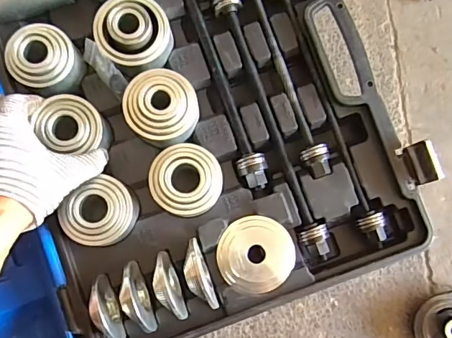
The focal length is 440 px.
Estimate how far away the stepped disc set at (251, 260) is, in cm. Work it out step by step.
Opposite edges: (216, 255), (296, 255)
Real size: about 9.0 cm
Size in pixels = 296 - 216 = 80 px
Distance from the camera = focal length * real size / size in pixels = 440 * 9.0 / 80 = 49.5 cm
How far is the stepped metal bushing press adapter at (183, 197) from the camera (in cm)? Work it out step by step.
Opposite edges: (147, 179), (223, 179)
Real size: about 8.3 cm
Size in pixels = 223 - 147 = 76 px
Distance from the camera = focal length * real size / size in pixels = 440 * 8.3 / 76 = 48.1 cm
